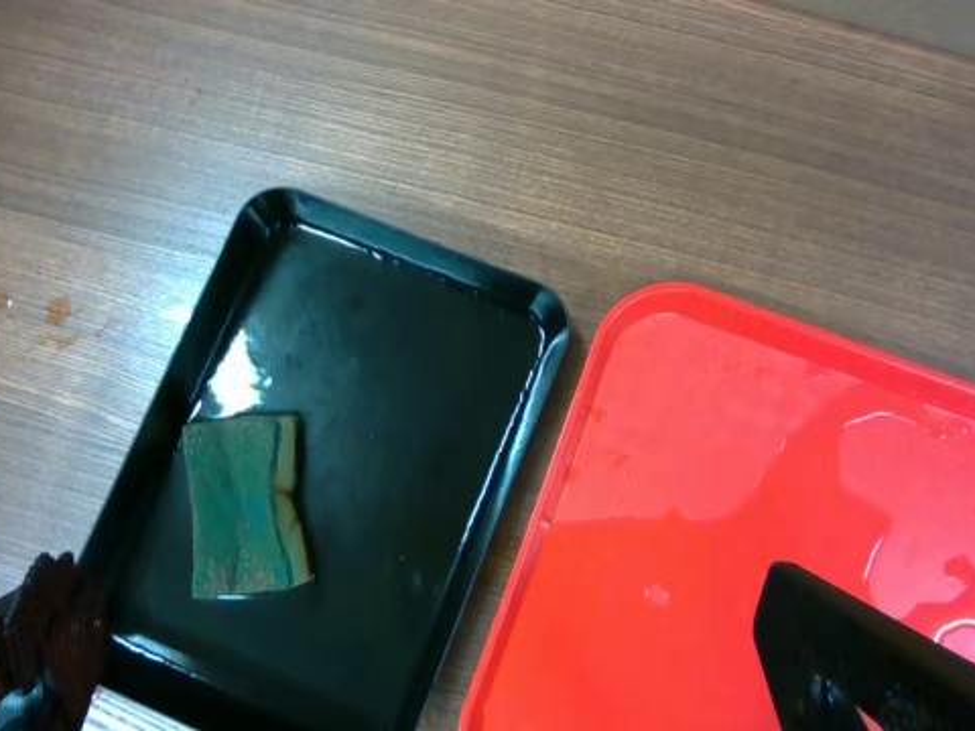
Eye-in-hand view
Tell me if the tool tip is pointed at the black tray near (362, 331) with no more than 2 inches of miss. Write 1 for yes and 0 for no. 0
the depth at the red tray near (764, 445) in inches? 14.3
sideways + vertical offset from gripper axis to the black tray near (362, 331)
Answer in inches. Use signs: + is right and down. [-1.5, 3.0]
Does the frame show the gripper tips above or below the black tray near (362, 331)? below
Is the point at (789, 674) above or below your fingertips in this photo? below
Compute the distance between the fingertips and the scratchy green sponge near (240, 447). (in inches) 11.3
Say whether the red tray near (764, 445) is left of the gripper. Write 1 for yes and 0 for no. 0
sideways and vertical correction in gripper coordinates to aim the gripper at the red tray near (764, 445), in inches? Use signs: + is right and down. [7.3, 5.0]
